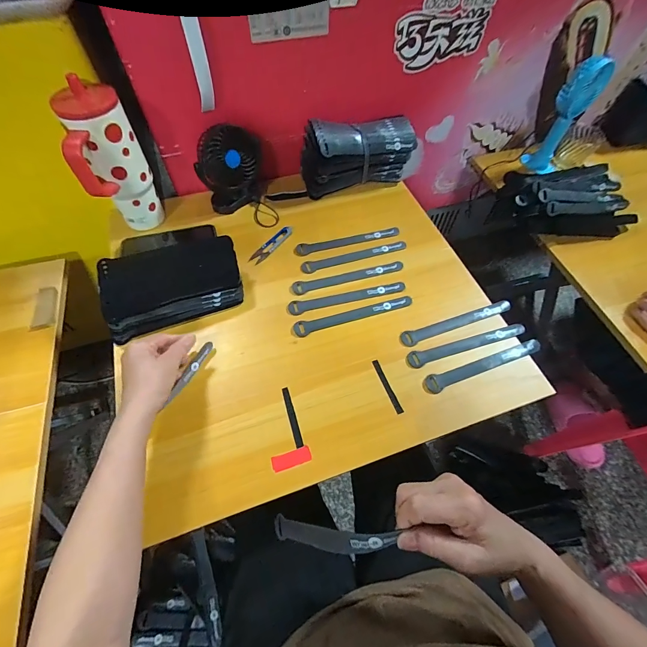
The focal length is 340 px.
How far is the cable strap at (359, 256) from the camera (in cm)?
60.0
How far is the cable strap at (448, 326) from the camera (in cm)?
52.7
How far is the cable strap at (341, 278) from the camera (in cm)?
57.7
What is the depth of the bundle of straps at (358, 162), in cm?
66.9
